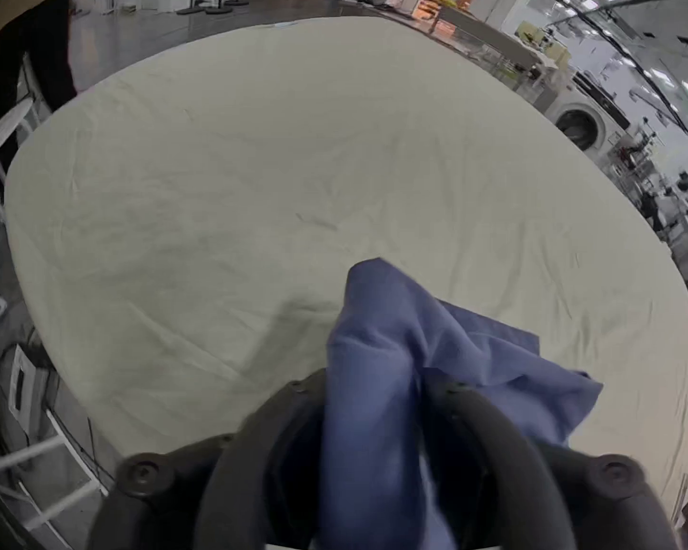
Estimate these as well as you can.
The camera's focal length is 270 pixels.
Please report the distance between the lens and the point at 254,142. Use cm.
~23.7 cm.
If you measured from the camera, how much farther would the point at 593,256 be than the point at 428,285 in cm?
~10.1 cm.
Which lies at a shorter distance from the camera: the point at 293,246 or the point at 477,239?
The point at 293,246.
depth of the point at 211,145
Use cm.
~22.4 cm.
